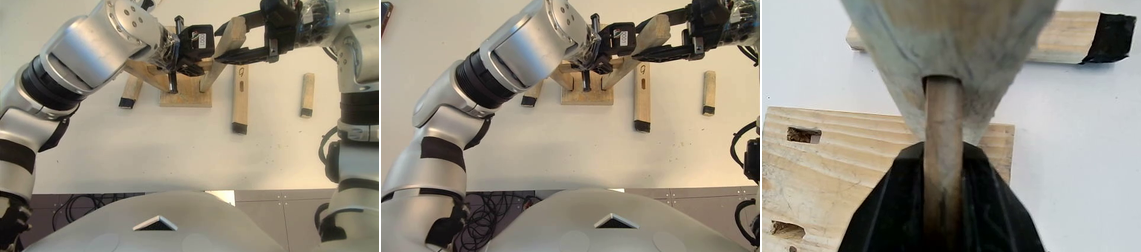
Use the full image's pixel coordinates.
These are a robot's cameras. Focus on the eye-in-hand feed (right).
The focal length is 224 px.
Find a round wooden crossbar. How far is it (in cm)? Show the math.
Location: (943, 110)
Edges: (924, 179), (960, 180)
Size in pixels = √((960 − 924)² + (180 − 179)²) = 36 px
True size ≈ 1.1 cm
Distance from the camera = focal length × true size ÷ size in pixels = 224 × 1.1 ÷ 36 = 6.8 cm
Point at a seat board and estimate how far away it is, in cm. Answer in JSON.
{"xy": [833, 162], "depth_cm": 16.7}
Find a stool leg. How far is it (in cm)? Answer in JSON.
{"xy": [1066, 37], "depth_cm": 15.5}
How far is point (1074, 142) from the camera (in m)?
0.164
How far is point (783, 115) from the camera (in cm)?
18.0
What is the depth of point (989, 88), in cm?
7.2
